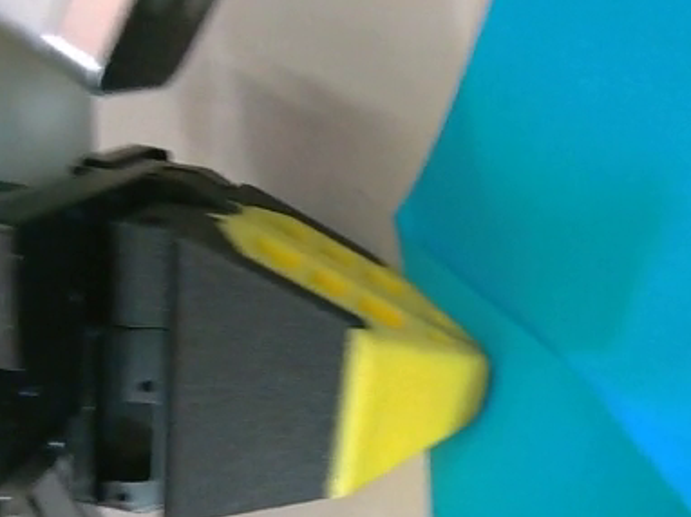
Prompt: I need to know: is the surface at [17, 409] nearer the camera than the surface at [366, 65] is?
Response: yes

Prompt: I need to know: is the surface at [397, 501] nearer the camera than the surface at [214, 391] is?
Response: no

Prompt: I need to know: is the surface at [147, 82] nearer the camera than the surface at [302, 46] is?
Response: yes

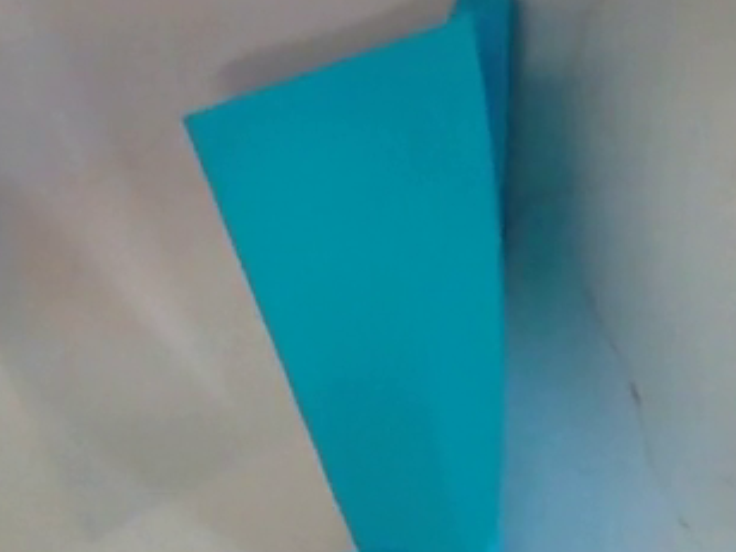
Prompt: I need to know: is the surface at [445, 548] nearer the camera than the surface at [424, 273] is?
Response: no

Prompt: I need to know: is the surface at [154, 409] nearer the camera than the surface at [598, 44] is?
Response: no

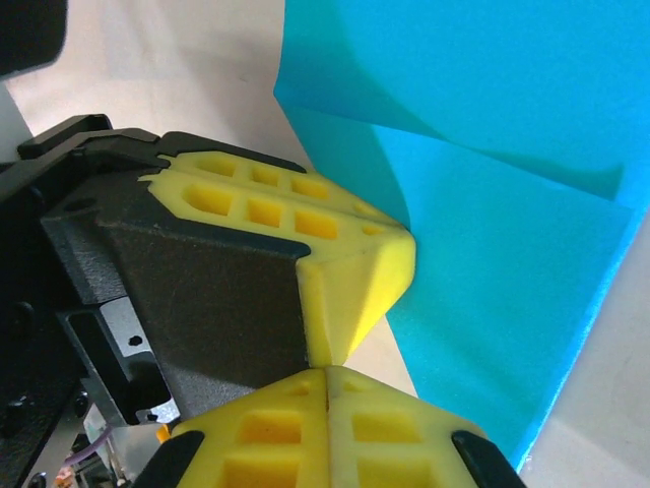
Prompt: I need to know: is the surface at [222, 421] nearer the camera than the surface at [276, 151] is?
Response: yes

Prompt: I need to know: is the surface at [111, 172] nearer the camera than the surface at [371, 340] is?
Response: yes

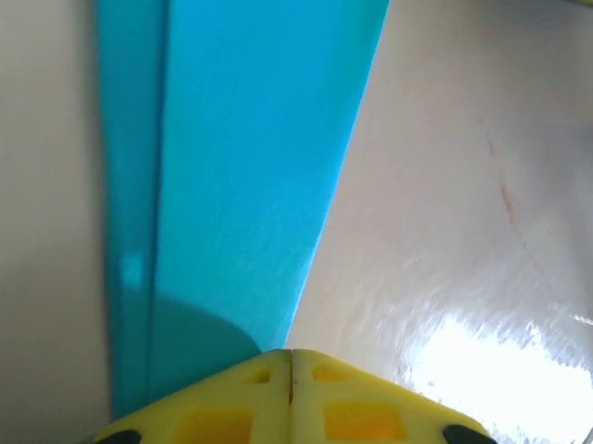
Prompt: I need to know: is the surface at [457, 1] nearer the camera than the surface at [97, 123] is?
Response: no

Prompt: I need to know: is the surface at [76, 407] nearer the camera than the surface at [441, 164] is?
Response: yes

